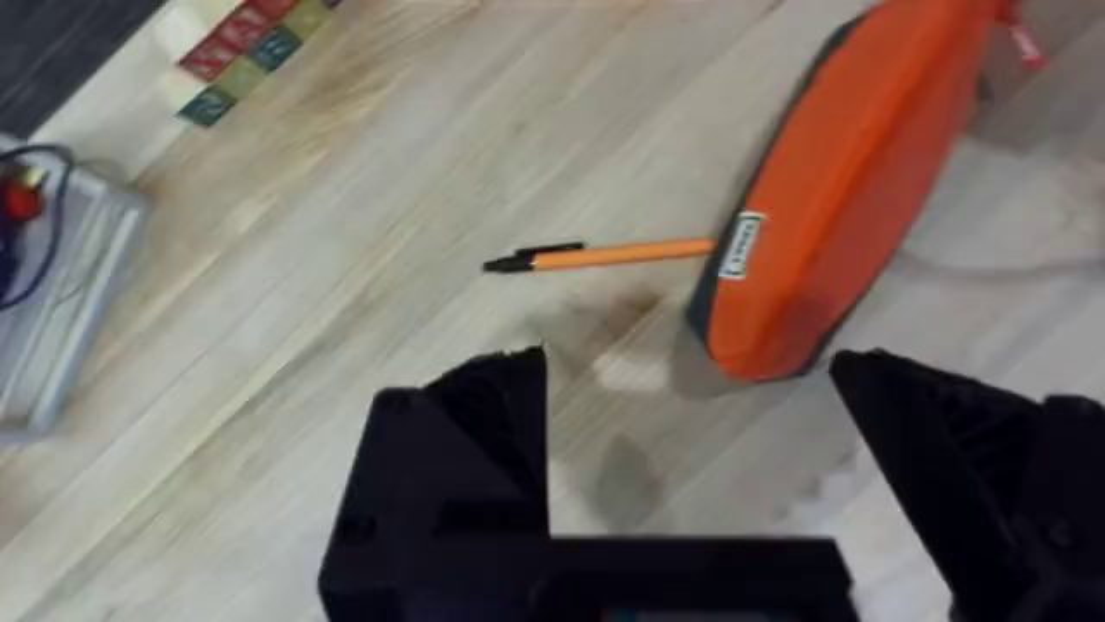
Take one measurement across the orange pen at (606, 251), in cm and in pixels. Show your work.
Actual size ≈ 14.3 cm
Edge pixels: (483, 263), (714, 242)
Apparent size = √((714 − 483)² + (263 − 242)²) = 232 px
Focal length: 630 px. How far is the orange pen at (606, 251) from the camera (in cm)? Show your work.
Distance = focal length × actual size ÷ apparent size = 630 × 14.3 ÷ 232 = 38.8 cm
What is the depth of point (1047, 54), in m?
0.361
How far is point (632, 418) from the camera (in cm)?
38.2
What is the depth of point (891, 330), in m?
0.364
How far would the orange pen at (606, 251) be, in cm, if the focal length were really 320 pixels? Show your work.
Distance = focal length × actual size ÷ apparent size = 320 × 14.3 ÷ 232 = 19.7 cm
